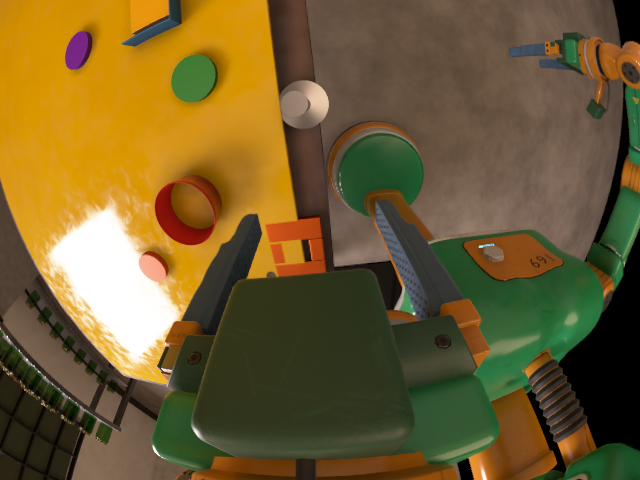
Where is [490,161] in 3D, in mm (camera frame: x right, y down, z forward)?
(913, -420, 1050)

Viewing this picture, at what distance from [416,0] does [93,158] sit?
50.55 inches

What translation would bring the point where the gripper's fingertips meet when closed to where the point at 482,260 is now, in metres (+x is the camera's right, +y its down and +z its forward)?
(0.192, 0.040, 0.075)

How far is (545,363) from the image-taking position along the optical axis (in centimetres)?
16.4

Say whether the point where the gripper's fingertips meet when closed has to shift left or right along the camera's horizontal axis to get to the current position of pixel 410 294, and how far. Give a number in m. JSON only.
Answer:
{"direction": "right", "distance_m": 0.042}

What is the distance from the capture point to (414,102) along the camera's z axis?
0.920 m

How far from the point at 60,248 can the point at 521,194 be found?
2105mm

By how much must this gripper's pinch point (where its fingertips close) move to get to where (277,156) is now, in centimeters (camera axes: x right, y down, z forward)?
(-5.8, -10.1, 15.9)

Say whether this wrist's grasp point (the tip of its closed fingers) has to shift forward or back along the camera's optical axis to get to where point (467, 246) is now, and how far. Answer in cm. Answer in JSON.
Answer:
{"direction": "forward", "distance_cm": 10.2}

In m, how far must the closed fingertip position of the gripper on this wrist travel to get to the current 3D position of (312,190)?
0.209

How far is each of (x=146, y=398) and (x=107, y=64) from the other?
481.9 cm

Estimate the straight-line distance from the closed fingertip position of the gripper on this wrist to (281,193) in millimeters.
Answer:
203

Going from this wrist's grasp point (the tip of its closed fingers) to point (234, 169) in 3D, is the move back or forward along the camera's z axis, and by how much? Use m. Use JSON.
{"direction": "forward", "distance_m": 0.166}

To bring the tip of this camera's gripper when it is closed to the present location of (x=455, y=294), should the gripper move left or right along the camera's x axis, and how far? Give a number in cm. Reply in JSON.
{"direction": "right", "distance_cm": 5.2}

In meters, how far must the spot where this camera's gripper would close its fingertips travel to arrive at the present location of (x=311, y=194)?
0.211

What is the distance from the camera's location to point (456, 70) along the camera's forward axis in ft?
2.694

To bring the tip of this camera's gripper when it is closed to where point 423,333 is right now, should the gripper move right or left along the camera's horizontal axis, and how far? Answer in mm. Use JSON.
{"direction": "right", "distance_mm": 29}

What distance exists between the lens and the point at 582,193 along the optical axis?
1.114 m

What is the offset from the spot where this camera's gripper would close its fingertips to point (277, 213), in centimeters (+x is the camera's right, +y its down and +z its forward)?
(-6.4, -2.5, 20.5)

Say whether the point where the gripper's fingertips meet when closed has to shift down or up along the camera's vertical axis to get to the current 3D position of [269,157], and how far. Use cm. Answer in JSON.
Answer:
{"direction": "up", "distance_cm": 10.0}
